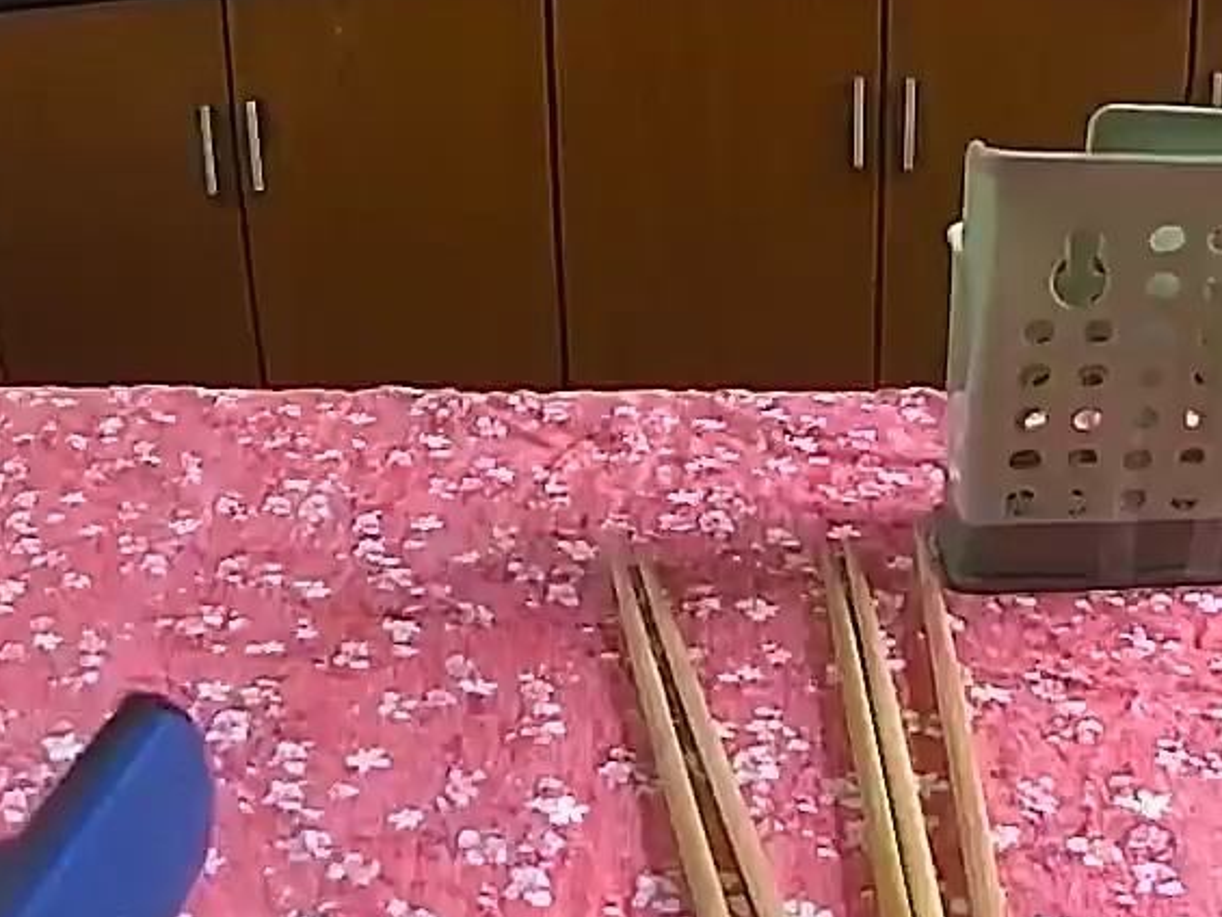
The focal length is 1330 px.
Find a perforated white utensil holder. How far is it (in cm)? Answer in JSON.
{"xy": [1164, 299], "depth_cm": 38.2}
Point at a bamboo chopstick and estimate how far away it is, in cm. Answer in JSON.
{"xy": [684, 680], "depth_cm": 36.7}
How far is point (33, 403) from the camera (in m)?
0.538
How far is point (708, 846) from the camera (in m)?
0.301
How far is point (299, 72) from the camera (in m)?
1.451
